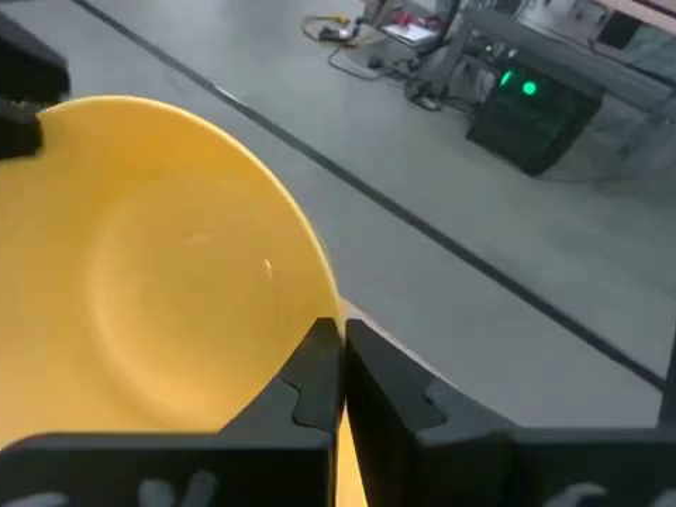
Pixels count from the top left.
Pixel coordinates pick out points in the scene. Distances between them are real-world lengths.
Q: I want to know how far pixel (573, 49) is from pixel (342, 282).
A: 188.3 cm
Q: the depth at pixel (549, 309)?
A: 197.3 cm
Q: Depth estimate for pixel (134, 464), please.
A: 3.4 cm
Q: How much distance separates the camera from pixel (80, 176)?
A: 13.1 cm
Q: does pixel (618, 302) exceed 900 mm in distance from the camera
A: yep
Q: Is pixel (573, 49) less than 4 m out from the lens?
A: yep
